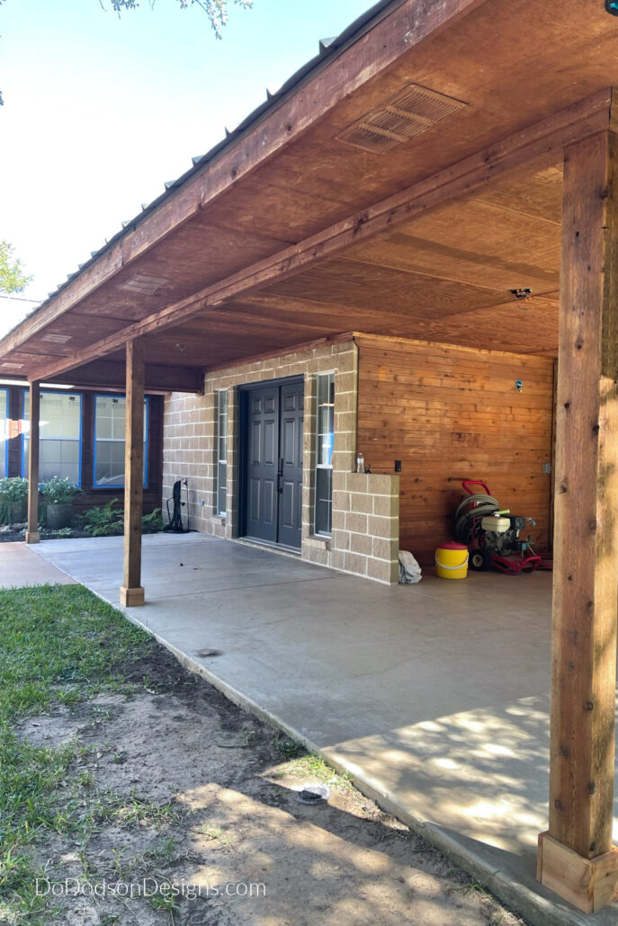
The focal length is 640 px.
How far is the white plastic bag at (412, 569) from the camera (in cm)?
657.0
